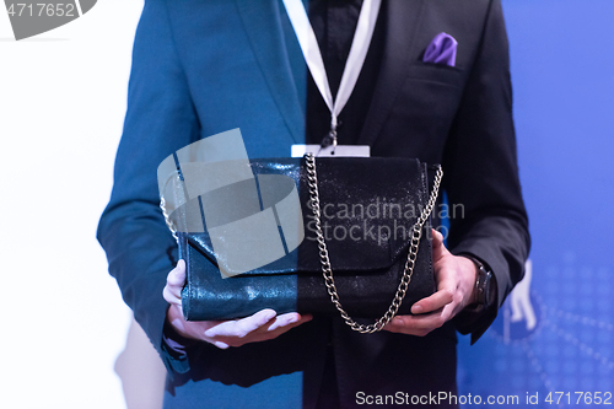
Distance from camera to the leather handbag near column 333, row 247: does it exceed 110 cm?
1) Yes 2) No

2) No

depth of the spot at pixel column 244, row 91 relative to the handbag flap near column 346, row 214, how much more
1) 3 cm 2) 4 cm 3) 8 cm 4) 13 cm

4) 13 cm

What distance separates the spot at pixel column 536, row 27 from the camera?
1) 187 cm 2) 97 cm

2) 97 cm

